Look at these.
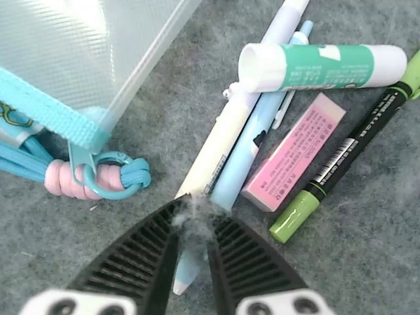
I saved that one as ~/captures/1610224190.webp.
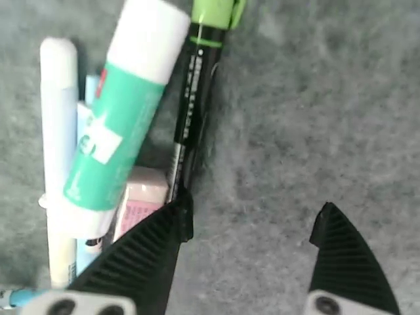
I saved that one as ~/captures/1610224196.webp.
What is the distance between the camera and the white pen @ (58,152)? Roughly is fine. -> Roughly 12 cm
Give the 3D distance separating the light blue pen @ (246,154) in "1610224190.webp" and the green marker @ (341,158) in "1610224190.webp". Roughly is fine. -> Roughly 5 cm
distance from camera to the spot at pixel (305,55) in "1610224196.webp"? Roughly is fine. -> Roughly 11 cm
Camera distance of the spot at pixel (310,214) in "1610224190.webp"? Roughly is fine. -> Roughly 14 cm
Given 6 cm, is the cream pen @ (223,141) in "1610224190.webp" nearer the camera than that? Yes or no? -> No
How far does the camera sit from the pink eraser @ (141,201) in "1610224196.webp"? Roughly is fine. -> Roughly 13 cm
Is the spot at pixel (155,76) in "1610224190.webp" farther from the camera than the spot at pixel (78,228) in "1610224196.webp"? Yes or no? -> Yes
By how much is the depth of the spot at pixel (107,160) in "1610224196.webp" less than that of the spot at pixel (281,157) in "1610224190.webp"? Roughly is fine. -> 3 cm
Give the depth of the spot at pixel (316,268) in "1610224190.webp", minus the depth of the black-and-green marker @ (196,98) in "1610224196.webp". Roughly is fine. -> 3 cm
